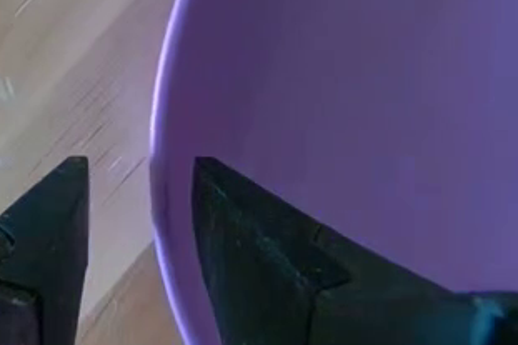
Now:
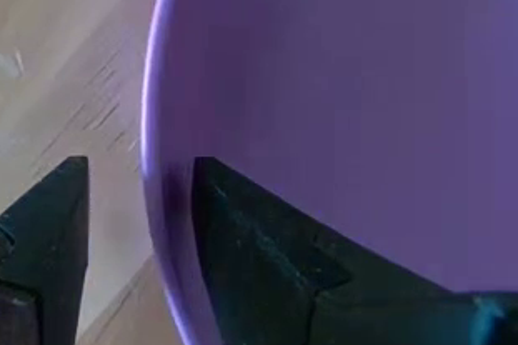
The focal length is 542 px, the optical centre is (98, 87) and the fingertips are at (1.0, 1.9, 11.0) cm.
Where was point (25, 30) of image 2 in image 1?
[16, 61]
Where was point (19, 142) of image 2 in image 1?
[10, 160]
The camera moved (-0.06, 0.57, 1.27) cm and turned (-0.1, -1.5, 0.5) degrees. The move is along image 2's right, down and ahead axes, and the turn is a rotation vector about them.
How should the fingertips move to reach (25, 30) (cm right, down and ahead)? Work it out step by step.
Match in image 1: (16, 61)
Lens distortion: small
With the camera's turn undone = (16, 61) rotated by (0.1, 1.5, -0.5) degrees = (30, 61)
Shift in y = 61 - 30 = 31 px
Pixels from centre = 61 - 87 = -26 px
Depth = (focal length · move down - pixels from centre · move ahead) / shift = (542 · 0.57 - (-26) · 1.27) / 31 = (308.94 - (-33.02)) / 31 = 341.96 / 31 = 11.0 cm
Right of the camera = (x - centre x) · depth / focal length = (25 - 98) · 11.0 / 542 = -1.5 cm
Down from the camera = (y - centre y) · depth / focal length = (30 - 87) · 11.0 / 542 = -1.2 cm
From the fingertips = (right, down, depth) - fingertips = (-1.5, -1.2, 11.0) - (1.0, 1.9, 11.0) = (-2.5, -3.1, 0.0) cm
Between the fingers? no
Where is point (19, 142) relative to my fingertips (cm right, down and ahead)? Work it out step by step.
Match in image 1: (10, 160)
Lens distortion: small
With the camera's turn undone = (10, 160) rotated by (0.1, 1.5, -0.5) degrees = (25, 159)
Shift in y = 159 - 142 = 17 px
Pixels from centre = 159 - 87 = 72 px
Depth = (focal length · move down - pixels from centre · move ahead) / shift = (542 · 0.57 - 72 · 1.27) / 17 = (308.94 - 91.44) / 17 = 217.5 / 17 = 12.8 cm
Right of the camera = (x - centre x) · depth / focal length = (19 - 98) · 12.8 / 542 = -1.9 cm
Down from the camera = (y - centre y) · depth / focal length = (142 - 87) · 12.8 / 542 = 1.3 cm
From the fingertips = (right, down, depth) - fingertips = (-1.9, 1.3, 12.8) - (1.0, 1.9, 11.0) = (-2.9, -0.6, 1.8) cm
Between the fingers? no
